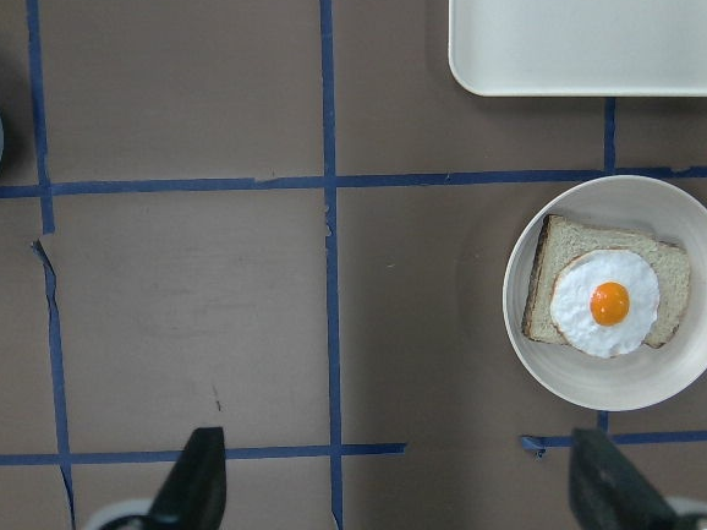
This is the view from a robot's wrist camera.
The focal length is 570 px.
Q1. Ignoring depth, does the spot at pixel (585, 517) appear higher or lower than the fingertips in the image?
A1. lower

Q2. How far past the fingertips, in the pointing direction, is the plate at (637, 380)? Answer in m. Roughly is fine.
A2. 0.32 m

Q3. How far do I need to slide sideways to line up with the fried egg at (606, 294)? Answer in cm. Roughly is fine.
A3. 20 cm right

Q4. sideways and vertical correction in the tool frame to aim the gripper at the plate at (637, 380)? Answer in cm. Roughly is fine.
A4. 24 cm right; 10 cm down

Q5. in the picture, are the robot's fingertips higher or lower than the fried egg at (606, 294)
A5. lower

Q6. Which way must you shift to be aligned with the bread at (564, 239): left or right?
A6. right

